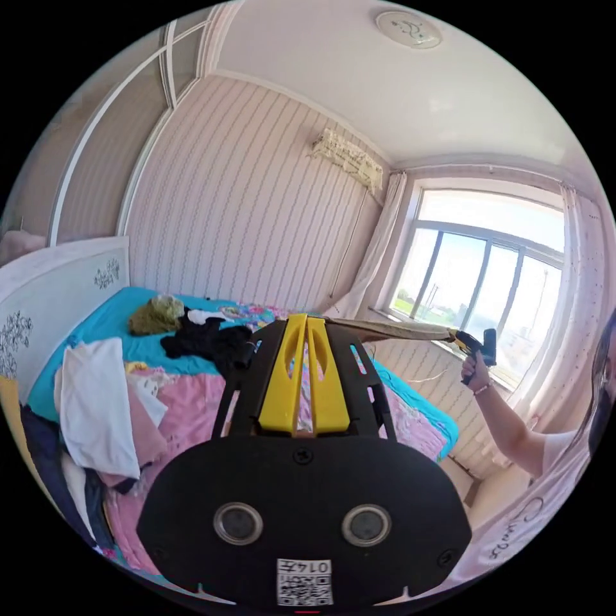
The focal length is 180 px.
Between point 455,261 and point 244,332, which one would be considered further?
point 455,261

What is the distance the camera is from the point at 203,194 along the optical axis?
1180mm

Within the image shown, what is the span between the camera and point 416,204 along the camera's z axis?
184.5 cm

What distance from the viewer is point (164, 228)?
1.131m

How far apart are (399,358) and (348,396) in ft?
6.451

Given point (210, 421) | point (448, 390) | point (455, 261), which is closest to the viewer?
point (210, 421)

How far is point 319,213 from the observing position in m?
1.748

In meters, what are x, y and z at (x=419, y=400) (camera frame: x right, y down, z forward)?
(0.744, 0.579, 1.012)

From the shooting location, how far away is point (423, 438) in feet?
2.247

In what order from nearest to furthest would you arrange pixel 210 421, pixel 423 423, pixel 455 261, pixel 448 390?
pixel 210 421 < pixel 423 423 < pixel 448 390 < pixel 455 261

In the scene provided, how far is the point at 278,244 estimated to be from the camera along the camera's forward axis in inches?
66.93

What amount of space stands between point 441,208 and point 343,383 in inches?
102.81

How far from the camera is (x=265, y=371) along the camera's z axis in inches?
3.09

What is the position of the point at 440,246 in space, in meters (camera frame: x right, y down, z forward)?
(1.477, -0.784, 1.647)

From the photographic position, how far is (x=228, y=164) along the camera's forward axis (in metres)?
1.150

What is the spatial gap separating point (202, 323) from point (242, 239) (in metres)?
0.901

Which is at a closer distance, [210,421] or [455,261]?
[210,421]

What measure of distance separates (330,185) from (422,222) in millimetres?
1227

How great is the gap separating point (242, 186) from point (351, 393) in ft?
5.978

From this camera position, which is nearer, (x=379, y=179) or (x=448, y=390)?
(x=448, y=390)

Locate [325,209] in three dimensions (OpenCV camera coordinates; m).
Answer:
(0.166, -1.141, 1.757)

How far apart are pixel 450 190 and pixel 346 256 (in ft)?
5.443

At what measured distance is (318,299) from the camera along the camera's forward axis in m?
2.180
